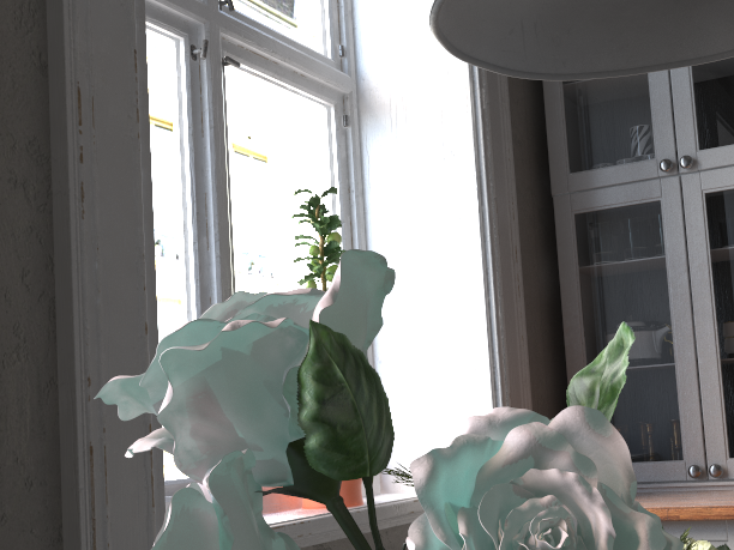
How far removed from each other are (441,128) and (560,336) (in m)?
0.83

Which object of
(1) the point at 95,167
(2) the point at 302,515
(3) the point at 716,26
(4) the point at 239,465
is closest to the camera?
(4) the point at 239,465

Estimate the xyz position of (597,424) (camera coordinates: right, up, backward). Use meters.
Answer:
(0.06, -0.04, -0.25)

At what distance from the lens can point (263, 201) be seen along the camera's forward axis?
29.6ft

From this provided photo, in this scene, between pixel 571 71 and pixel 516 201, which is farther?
pixel 516 201

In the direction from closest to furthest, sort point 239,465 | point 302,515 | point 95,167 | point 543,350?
point 239,465
point 95,167
point 302,515
point 543,350

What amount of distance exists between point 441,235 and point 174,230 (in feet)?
17.2

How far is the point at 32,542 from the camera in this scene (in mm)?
1477

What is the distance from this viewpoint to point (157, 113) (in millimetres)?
8000

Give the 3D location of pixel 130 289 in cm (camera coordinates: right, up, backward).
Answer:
(-37, -2, -167)

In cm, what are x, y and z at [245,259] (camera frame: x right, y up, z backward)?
(-99, 12, -870)

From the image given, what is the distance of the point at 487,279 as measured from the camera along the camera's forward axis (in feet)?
9.66

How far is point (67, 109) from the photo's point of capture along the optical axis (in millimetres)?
1600

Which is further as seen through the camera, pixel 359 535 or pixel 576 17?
pixel 576 17

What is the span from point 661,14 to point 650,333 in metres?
2.12

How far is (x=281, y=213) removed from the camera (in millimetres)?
9237

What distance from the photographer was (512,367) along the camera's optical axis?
2966mm

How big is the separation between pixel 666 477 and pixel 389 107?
136 cm

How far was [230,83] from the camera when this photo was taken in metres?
8.85

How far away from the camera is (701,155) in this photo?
3098mm

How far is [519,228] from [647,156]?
0.44m

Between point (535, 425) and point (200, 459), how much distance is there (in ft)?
0.43
